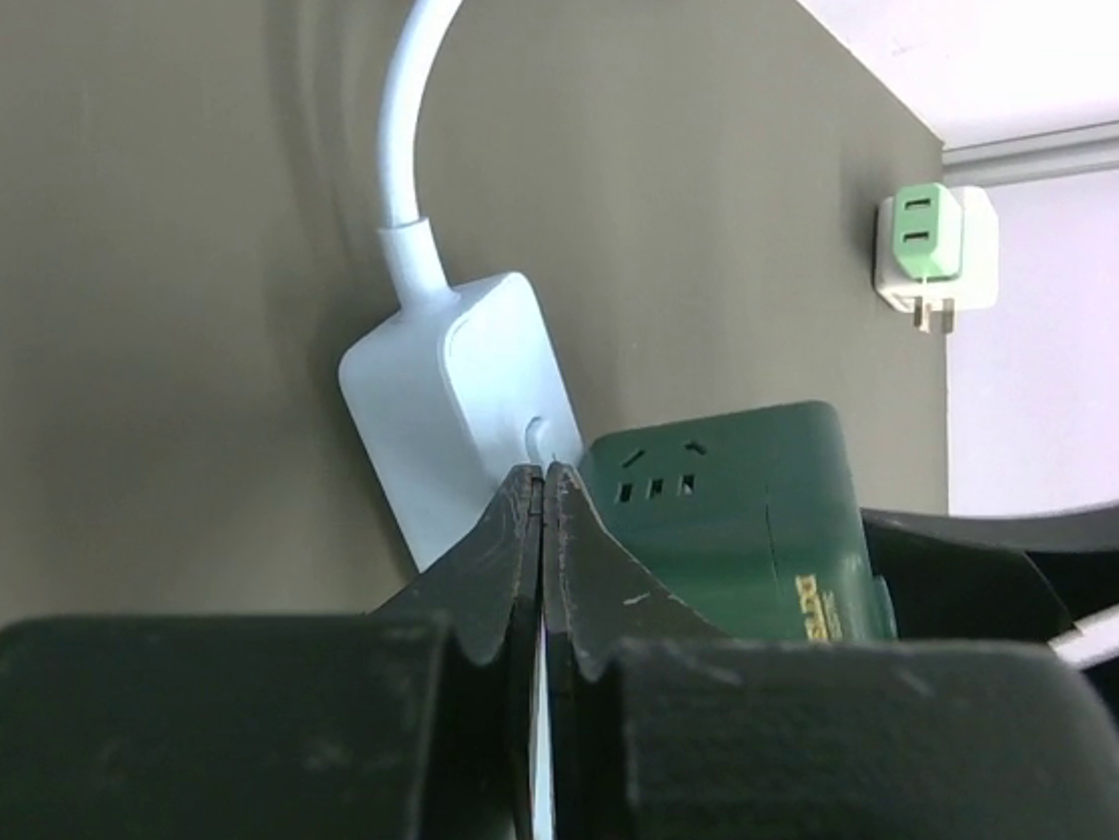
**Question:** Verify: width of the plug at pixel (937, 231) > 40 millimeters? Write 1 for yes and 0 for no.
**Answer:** 1

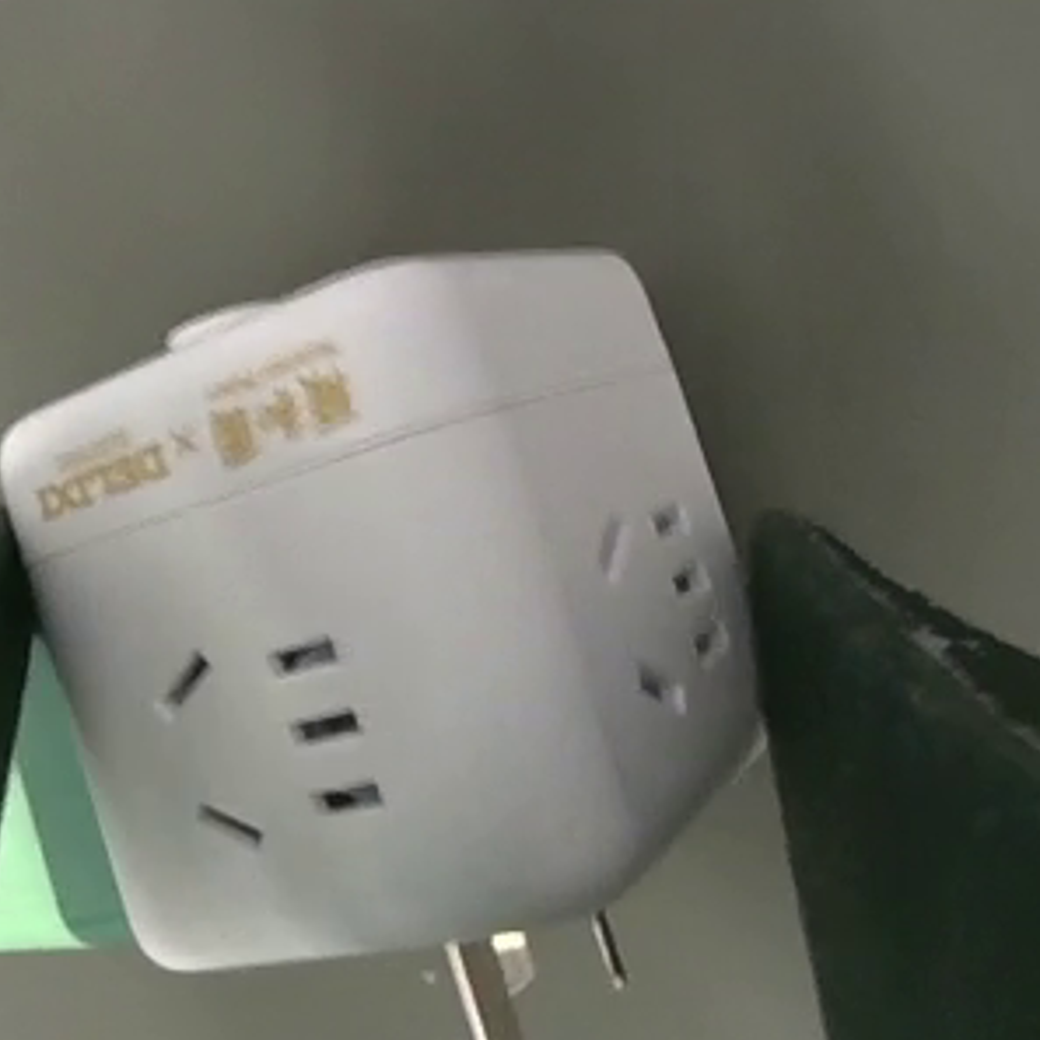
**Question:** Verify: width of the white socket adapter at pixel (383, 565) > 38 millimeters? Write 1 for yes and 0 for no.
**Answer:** 1

